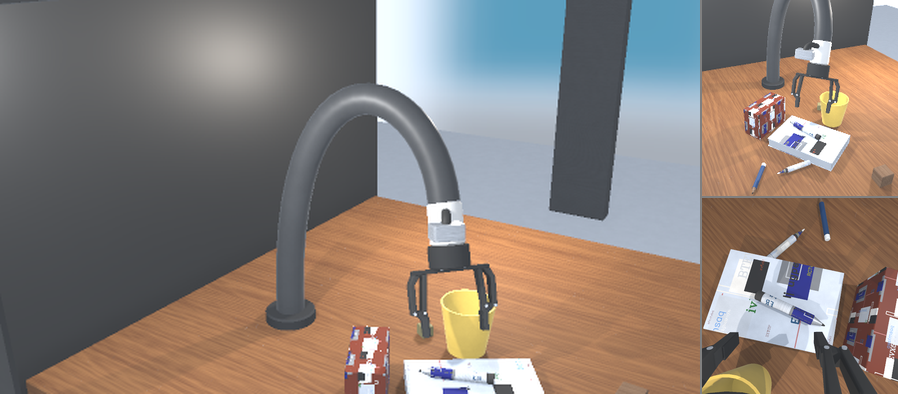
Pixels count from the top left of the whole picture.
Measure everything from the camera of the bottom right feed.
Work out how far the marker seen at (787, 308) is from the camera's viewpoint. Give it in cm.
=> 19.9
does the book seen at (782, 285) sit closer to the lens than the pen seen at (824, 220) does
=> yes
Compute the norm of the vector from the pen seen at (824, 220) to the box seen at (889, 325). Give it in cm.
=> 21.8
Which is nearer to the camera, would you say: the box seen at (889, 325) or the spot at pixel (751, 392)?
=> box seen at (889, 325)
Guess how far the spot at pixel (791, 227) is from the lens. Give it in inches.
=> 10.7
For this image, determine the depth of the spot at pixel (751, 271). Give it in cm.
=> 22.6
